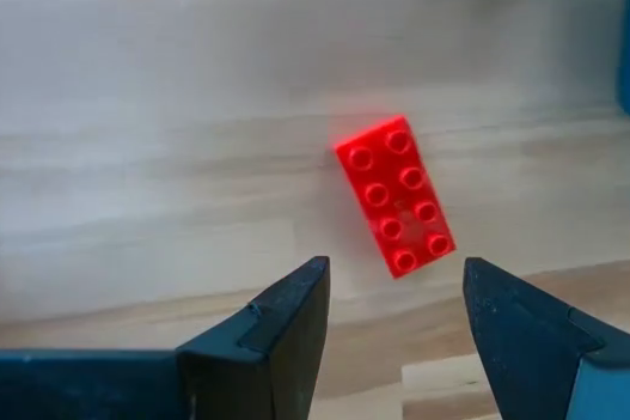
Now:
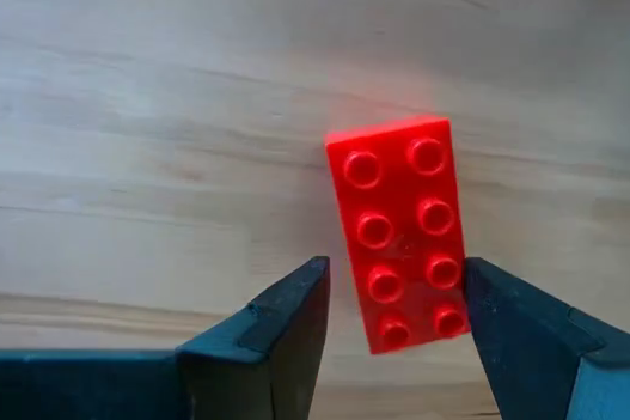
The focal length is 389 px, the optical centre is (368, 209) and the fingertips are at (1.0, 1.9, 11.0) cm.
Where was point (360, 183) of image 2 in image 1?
[361, 167]
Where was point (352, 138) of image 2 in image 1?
[350, 140]
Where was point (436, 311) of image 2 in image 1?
[428, 238]
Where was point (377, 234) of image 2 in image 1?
[379, 196]
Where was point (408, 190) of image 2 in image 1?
[391, 165]
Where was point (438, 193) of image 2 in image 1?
[410, 162]
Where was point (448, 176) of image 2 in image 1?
[414, 151]
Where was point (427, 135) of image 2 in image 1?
[394, 128]
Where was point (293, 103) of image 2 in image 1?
[302, 127]
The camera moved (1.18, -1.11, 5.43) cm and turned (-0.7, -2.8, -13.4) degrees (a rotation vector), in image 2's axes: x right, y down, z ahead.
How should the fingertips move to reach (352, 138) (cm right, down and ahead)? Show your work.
Same point in image 1: (350, 140)
Lens distortion: small
With the camera's turn undone = (350, 140) rotated by (0.7, 2.8, 13.4) degrees = (386, 135)
Shift in x = 386 - 352 = 34 px
Pixels from centre = 386 - 368 = 18 px
Depth = (focal length · move right - pixels from centre · move ahead) / shift = (389 · 1.18 - 18 · 5.43) / 34 = (459.02 - 97.74) / 34 = 361.28 / 34 = 10.6 cm
Right of the camera = (x - centre x) · depth / focal length = (352 - 368) · 10.6 / 389 = -0.4 cm
Down from the camera = (y - centre y) · depth / focal length = (138 - 209) · 10.6 / 389 = -1.9 cm
From the fingertips = (right, down, depth) - fingertips = (-0.4, -1.9, 10.6) - (1.0, 1.9, 11.0) = (-1.4, -3.8, -0.4) cm
Is that point where the fingertips would close? no
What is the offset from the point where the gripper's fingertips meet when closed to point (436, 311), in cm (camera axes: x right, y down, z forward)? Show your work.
Same point in image 1: (428, 238)
Lens distortion: small
With the camera's turn undone = (428, 238) rotated by (0.7, 2.8, 13.4) degrees = (439, 249)
Shift in y = 249 - 311 = -62 px
Pixels from centre = 249 - 209 = 40 px
Depth = (focal length · move down - pixels from centre · move ahead) / shift = (389 · (-1.11) - 40 · 5.43) / (-62) = (-431.79 - 217.2) / (-62) = -648.99 / (-62) = 10.5 cm
Right of the camera = (x - centre x) · depth / focal length = (436 - 368) · 10.5 / 389 = 1.8 cm
Down from the camera = (y - centre y) · depth / focal length = (311 - 209) · 10.5 / 389 = 2.8 cm
From the fingertips = (right, down, depth) - fingertips = (1.8, 2.8, 10.5) - (1.0, 1.9, 11.0) = (0.8, 0.9, -0.5) cm
Is that point where the fingertips would close? yes
